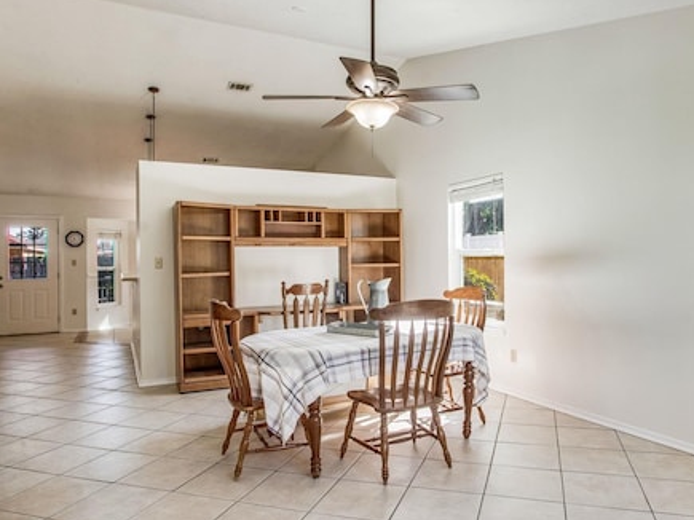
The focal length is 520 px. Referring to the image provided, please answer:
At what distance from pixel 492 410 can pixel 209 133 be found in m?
4.80

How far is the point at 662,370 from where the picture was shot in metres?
3.13

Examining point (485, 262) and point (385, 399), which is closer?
point (385, 399)

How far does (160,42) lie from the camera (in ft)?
15.5

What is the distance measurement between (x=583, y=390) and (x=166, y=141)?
18.8 ft

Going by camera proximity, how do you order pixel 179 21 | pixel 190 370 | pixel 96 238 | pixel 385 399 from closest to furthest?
pixel 385 399
pixel 179 21
pixel 190 370
pixel 96 238

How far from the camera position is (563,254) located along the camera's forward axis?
150 inches

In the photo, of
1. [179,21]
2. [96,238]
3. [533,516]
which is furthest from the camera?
[96,238]

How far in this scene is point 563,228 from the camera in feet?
12.5

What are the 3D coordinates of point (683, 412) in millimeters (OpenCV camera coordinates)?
(2082, 943, 3024)

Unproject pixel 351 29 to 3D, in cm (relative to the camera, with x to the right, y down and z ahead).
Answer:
(4, -165, 371)

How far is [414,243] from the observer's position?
5.69 meters

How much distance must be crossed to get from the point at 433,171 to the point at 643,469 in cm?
339

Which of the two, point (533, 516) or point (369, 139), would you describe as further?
point (369, 139)

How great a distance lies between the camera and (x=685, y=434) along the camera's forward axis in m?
3.02

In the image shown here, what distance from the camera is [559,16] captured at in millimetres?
3273

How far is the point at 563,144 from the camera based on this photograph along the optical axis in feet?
12.4

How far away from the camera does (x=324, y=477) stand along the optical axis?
9.63 ft

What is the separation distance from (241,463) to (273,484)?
0.23 meters

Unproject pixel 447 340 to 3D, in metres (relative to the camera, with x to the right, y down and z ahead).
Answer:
(0.58, 0.46, 2.94)

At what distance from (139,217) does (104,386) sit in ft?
5.45

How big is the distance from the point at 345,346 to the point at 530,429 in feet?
5.11

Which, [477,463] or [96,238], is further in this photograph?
[96,238]
